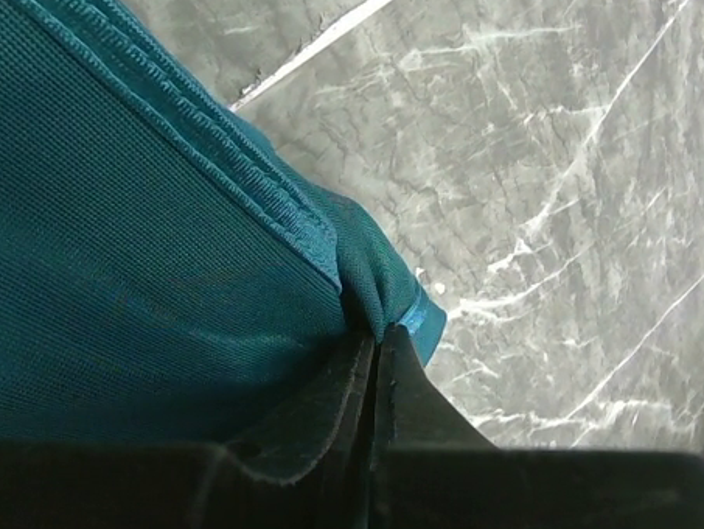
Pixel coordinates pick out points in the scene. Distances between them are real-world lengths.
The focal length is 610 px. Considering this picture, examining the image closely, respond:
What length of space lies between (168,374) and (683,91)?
0.233 meters

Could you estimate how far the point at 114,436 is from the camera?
0.119 metres

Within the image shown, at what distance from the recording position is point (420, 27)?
0.479 ft

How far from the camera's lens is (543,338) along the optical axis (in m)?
0.225

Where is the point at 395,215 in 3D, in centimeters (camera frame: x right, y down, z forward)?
(1.1, -1.3, 15.9)

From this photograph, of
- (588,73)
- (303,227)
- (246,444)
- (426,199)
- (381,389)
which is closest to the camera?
(246,444)

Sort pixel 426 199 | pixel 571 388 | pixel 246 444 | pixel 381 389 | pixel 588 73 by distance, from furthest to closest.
1. pixel 571 388
2. pixel 588 73
3. pixel 426 199
4. pixel 381 389
5. pixel 246 444

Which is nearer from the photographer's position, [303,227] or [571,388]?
[303,227]

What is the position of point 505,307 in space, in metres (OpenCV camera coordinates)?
(0.052, 0.014, 0.204)

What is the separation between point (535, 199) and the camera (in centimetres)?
19.7

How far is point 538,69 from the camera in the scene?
0.589 ft

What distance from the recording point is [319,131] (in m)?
0.137

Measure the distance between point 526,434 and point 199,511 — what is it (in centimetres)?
22.5

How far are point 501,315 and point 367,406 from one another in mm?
116

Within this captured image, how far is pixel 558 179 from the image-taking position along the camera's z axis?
0.665ft

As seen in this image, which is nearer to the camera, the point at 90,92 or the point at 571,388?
the point at 90,92

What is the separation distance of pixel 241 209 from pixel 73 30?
39 mm

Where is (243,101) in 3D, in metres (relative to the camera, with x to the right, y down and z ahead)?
(-0.021, -0.032, 0.123)

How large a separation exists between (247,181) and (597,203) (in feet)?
0.512

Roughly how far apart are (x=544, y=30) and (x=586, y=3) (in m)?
0.023

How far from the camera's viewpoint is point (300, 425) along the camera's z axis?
0.085 metres

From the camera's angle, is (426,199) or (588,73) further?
(588,73)

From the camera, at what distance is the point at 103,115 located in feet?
0.327
